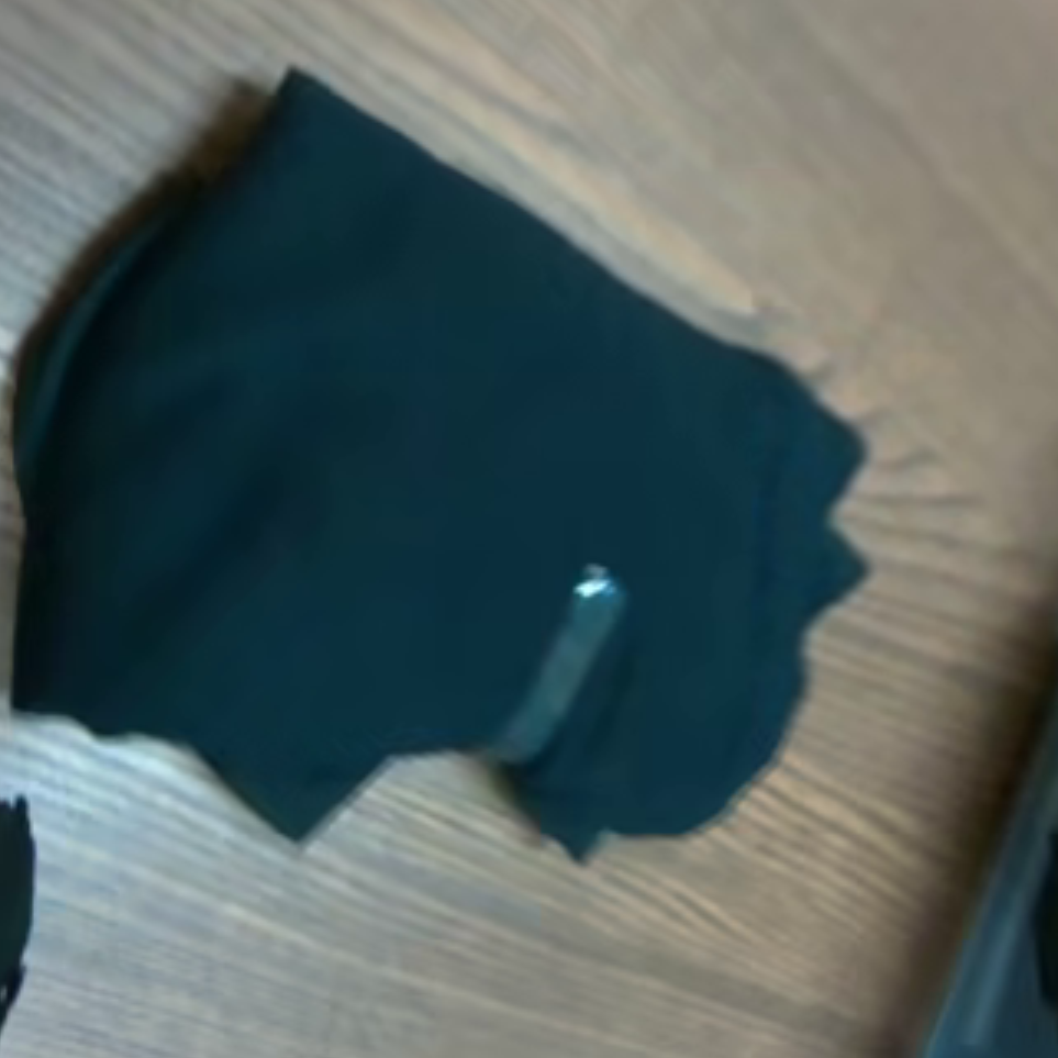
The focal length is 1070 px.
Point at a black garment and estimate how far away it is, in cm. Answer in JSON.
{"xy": [367, 416], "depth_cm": 23.3}
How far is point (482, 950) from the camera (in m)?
0.293
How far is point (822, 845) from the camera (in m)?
0.367
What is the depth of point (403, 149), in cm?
24.1
